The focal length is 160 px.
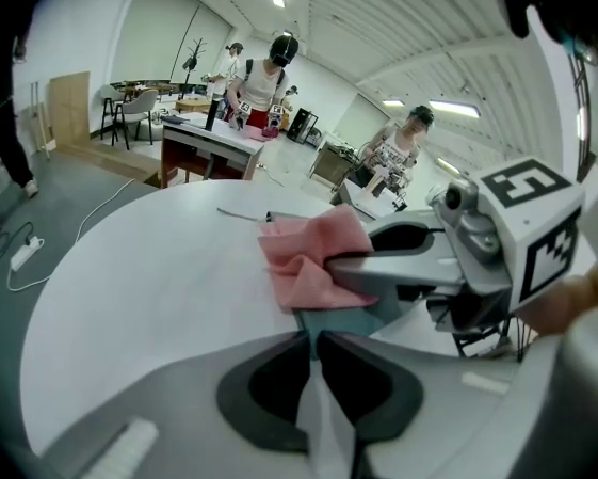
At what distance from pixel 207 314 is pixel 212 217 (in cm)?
9.8

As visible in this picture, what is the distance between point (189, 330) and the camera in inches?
3.36

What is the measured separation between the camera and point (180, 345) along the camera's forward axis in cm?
7.7

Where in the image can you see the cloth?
(306, 261)

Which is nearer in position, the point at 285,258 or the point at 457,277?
the point at 457,277

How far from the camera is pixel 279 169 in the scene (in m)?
2.823

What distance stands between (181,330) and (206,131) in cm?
102.5

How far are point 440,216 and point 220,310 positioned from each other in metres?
0.193

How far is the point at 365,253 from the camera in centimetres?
12.2

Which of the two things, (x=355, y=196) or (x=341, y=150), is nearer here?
(x=355, y=196)

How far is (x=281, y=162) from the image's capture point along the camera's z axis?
121.23 inches

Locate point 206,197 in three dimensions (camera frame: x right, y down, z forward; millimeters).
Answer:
(-106, -48, 171)

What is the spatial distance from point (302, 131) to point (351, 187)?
4822 millimetres

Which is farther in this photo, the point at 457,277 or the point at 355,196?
the point at 355,196

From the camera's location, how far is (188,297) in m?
0.099

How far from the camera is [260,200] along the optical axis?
0.691 ft

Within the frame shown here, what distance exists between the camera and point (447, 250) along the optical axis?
0.286 feet

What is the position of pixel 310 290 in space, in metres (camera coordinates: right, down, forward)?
(0.009, 0.038, 0.115)
